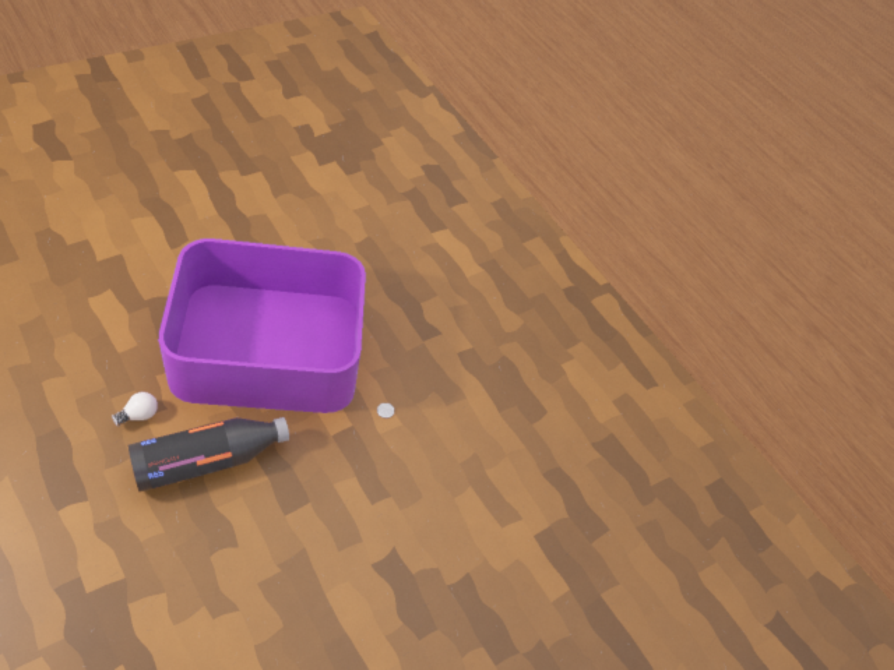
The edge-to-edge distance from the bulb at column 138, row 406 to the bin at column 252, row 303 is 0.026 meters.
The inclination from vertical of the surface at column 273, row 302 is 90°.
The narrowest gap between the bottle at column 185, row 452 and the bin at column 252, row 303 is 0.031 meters.
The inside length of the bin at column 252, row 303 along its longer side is 0.241 meters.
